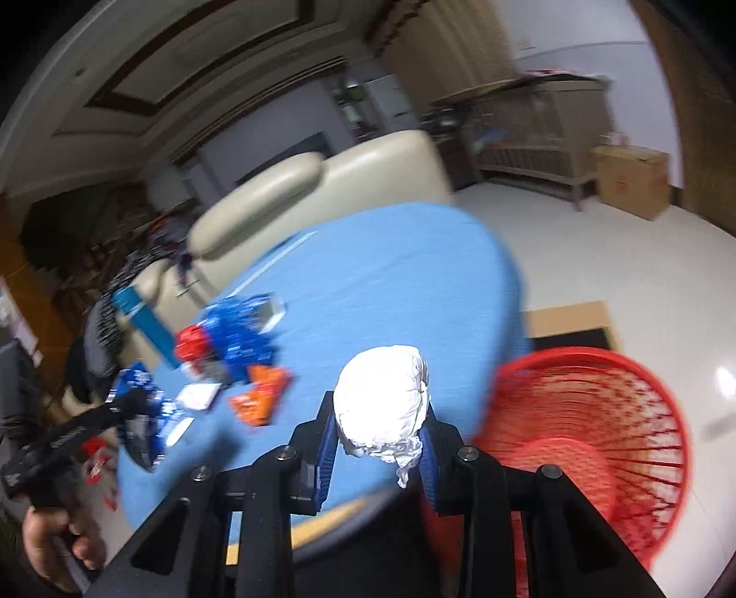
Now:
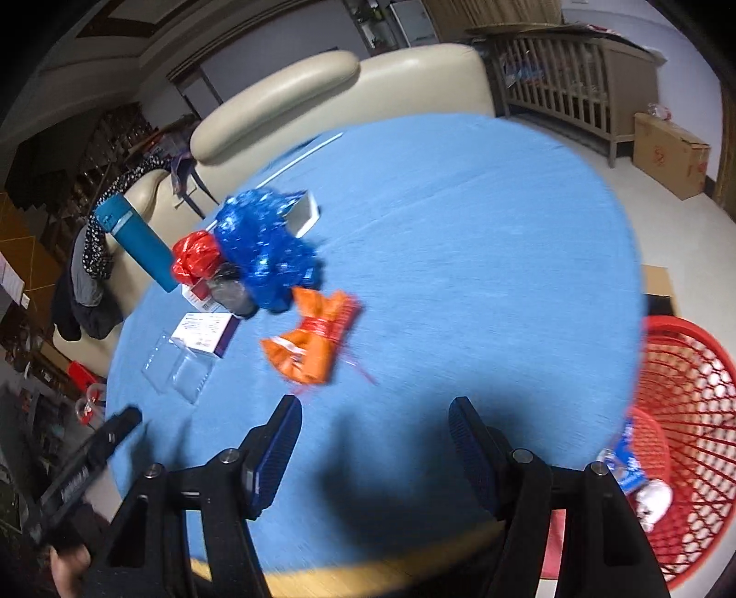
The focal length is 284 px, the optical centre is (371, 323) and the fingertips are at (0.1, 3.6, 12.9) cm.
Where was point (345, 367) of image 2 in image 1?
[281, 414]
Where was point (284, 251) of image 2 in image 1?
[249, 340]
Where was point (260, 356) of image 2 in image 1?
[231, 410]
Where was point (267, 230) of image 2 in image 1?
[237, 327]
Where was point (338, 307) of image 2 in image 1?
[279, 376]
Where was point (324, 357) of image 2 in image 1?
[266, 406]
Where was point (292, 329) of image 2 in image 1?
[248, 391]
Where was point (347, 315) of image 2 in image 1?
[285, 381]
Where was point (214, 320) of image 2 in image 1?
[205, 388]
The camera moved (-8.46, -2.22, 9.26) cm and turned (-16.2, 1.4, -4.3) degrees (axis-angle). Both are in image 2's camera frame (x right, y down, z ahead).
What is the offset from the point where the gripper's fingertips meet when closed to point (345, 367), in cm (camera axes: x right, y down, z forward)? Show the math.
Match in image 1: (281, 414)
Lens distortion: too large to triangulate
Estimated depth ≈ 19.0 cm
Right of the camera = (x - centre x) * depth / focal length = (345 - 371) * 19.0 / 284 = -1.7 cm
Down from the camera = (y - centre y) * depth / focal length = (367 - 323) * 19.0 / 284 = 2.9 cm
Offset = (right, down, depth) - fingertips = (-1.7, 2.9, 19.0) - (0.1, 3.6, 12.9) = (-1.8, -0.7, 6.1) cm
Is that point where the fingertips would close? no
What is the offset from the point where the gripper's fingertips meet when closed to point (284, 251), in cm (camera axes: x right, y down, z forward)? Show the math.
Match in image 1: (249, 340)
Lens distortion: too large to triangulate
Estimated depth ≈ 22.0 cm
Right of the camera ≈ -7.2 cm
Down from the camera ≈ -5.9 cm
Offset = (right, down, depth) - fingertips = (-7.2, -5.9, 22.0) - (0.1, 3.6, 12.9) = (-7.3, -9.5, 9.1) cm
Is that point where the fingertips would close? no
